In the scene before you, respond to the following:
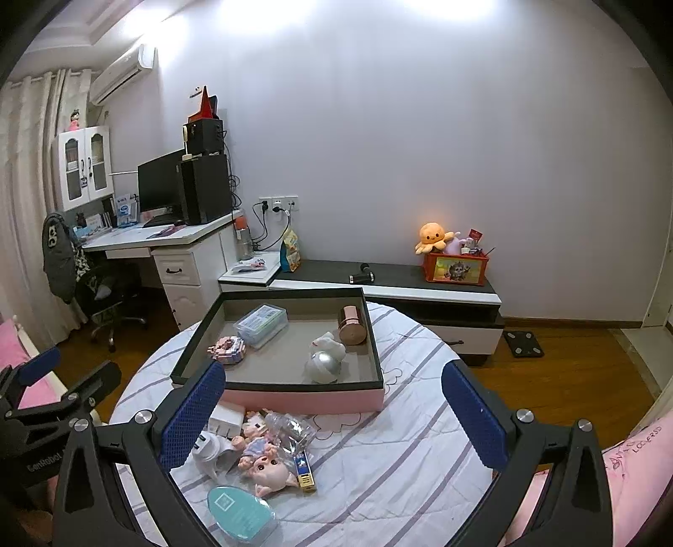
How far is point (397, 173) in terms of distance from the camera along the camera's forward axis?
49.34 inches

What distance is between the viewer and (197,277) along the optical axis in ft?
3.782

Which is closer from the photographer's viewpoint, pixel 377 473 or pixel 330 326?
pixel 377 473

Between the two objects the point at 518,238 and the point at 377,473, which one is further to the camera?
the point at 518,238

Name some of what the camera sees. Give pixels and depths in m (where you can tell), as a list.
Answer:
- white plug adapter (207,452): 0.205 m
- white charger (226,419): 0.258 m
- rose-gold cylinder (353,324): 0.404 m
- pink block toy (226,350): 0.378 m
- orange toy crate (457,267): 1.207 m
- clear plastic box (260,324)

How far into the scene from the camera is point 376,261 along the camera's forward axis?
1.502 m

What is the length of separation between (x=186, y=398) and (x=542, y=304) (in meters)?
2.015

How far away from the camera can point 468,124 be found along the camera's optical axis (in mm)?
1034

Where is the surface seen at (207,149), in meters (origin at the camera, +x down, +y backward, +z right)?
(-0.739, -1.123, -0.662)

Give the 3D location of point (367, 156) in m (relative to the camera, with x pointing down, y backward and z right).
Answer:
(-0.699, -1.241, 0.190)

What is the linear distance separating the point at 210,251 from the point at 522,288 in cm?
189.6

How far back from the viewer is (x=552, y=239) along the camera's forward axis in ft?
3.864

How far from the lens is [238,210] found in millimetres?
1465

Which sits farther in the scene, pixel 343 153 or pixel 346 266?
pixel 346 266

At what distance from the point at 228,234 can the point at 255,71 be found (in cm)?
102.4

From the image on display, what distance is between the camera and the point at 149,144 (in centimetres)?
138.5

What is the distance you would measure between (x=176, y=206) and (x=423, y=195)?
154.9 cm

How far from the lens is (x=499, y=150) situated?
3.458 ft
